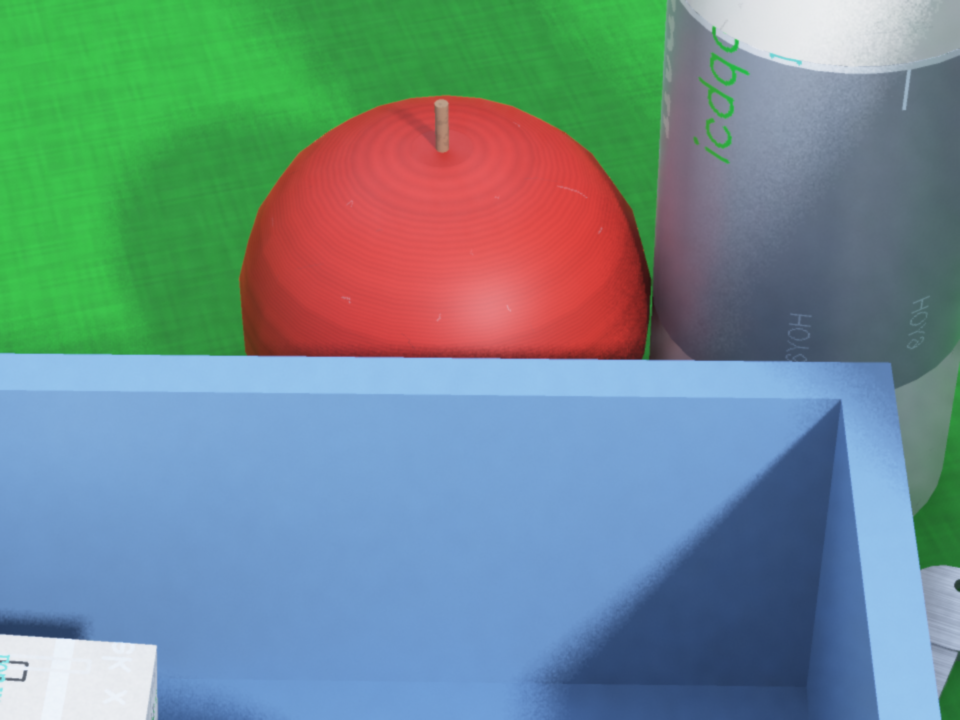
Query: Any idea how far the surface at (691,650) is from the surface at (933,601)?
[A] 0.05 metres
[B] 0.11 metres
Result: A
Query: how far away is the surface at (894,83) from the surface at (537,347)
[A] 0.04 metres
[B] 0.08 metres
[C] 0.02 metres
Result: B
Query: Determine whether the surface at (691,650) is positioned at a distance of less than 0.3 metres from the camera.
[A] No
[B] Yes
Result: A
Query: How far into the scene is the surface at (537,347), counting from the camera?
[A] 0.46 metres
[B] 0.26 metres
[C] 0.84 metres
Result: A
Query: Check whether the surface at (894,83) lies at a greater depth than the surface at (117,255).
[A] Yes
[B] No
Result: B
